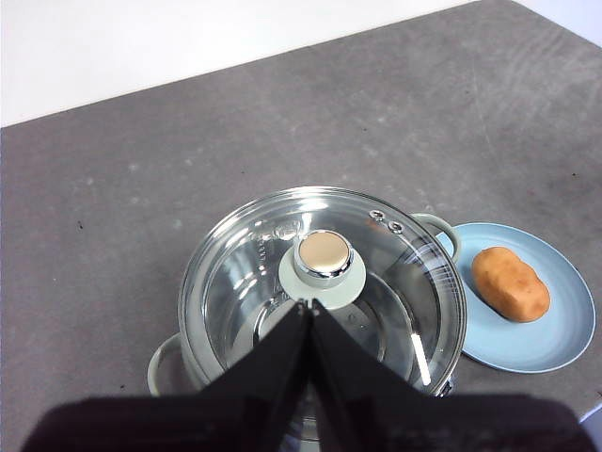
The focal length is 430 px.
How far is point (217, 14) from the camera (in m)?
0.772
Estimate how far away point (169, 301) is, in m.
0.520
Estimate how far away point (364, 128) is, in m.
0.731
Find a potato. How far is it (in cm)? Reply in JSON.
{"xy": [509, 284], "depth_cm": 47.0}
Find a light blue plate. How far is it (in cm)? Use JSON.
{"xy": [546, 344], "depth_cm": 47.9}
